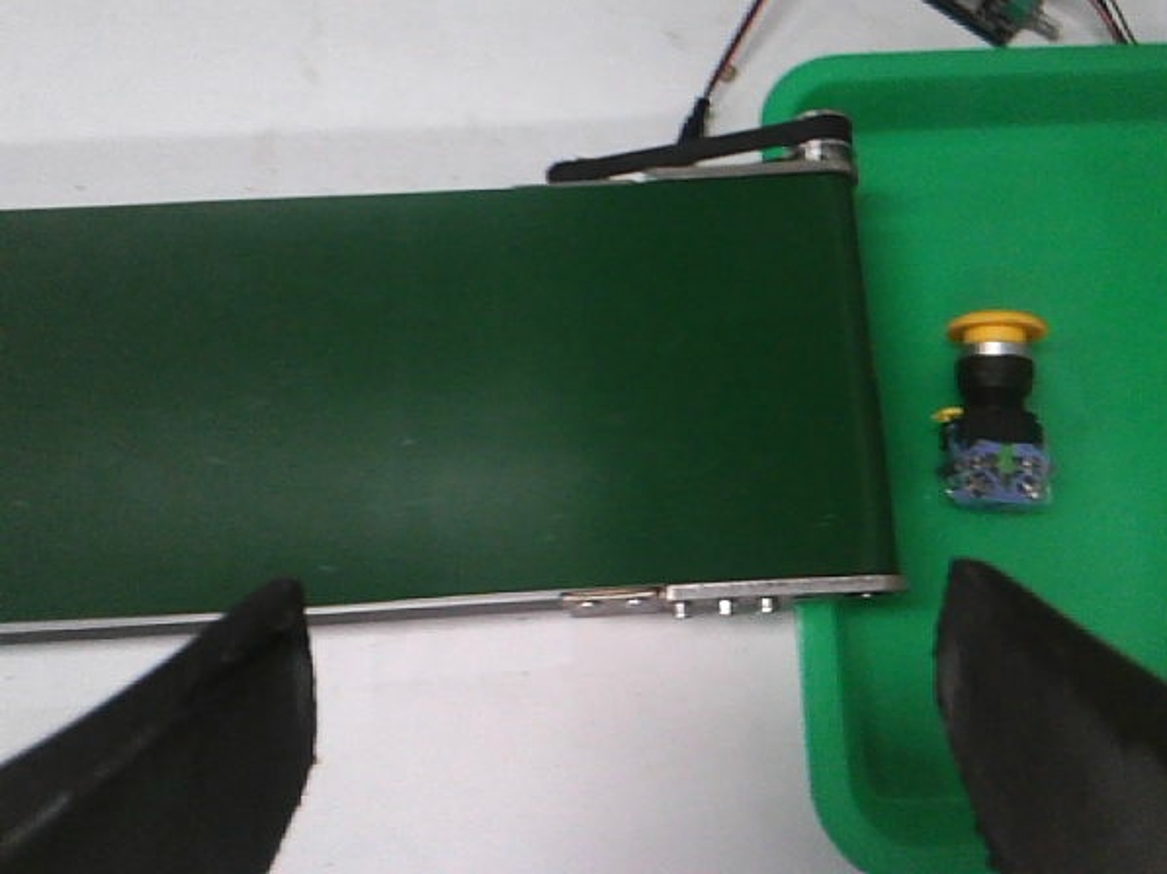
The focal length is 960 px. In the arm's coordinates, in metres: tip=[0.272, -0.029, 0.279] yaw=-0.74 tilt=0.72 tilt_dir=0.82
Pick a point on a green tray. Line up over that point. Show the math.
Green tray: pixel (1066, 184)
Going straight down, the gripper lands at: (636, 713)
Offset right in the image ≈ 0.195 m
Offset up in the image ≈ 0.217 m
Image right, in the arm's axes = (cos(yaw), sin(yaw)) = (cos(-0.74), sin(-0.74)) = (0.738, -0.674)
Image up, in the arm's axes = (-sin(yaw), cos(yaw)) = (0.674, 0.738)
Move = offset right · image right + offset up · image up = 0.195 · (0.738, -0.674) + 0.217 · (0.674, 0.738) = (0.290, 0.029) m
Target = tip + move = (0.272, -0.029) + (0.290, 0.029) = (0.562, 0.000) m
Length of the move = √(0.290² + 0.029²) = 0.291 m
Lined up to begin with (within 0.02 m)? 0.291 ≥ 0.02, so no
